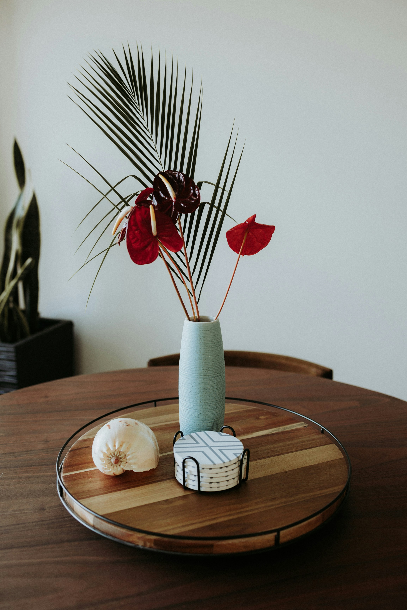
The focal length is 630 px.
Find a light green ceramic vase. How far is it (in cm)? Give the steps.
Pixel: (201, 376)
Edge pixels: (200, 431), (202, 315)
Span in pixels = √((202 - 200)² + (431 - 315)²) = 116 px
Real span ≈ 17.8 cm
Depth = focal length · real span / span in pixels = 630 · 17.8 / 116 = 96.7 cm
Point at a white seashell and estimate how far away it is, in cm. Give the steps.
Pixel: (125, 447)
Edge pixels: (92, 448), (157, 446)
Span in pixels = √((157 - 92)² + (448 - 446)²) = 65 px
Real span ≈ 9.3 cm
Depth = focal length · real span / span in pixels = 630 · 9.3 / 65 = 90.1 cm
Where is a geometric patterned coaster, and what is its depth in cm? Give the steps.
Pixel: (208, 448)
Edge pixels: (174, 448), (243, 449)
Span in pixels = √((243 - 174)² + (449 - 448)²) = 69 px
Real span ≈ 9.8 cm
Depth = focal length · real span / span in pixels = 630 · 9.8 / 69 = 89.5 cm
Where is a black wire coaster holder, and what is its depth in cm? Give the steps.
Pixel: (198, 465)
Edge pixels: (174, 461), (248, 466)
Span in pixels = √((248 - 174)² + (466 - 461)²) = 74 px
Real span ≈ 10.5 cm
Depth = focal length · real span / span in pixels = 630 · 10.5 / 74 = 89.4 cm
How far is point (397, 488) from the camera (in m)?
0.924
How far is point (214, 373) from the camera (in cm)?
96.3
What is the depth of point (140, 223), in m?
0.891
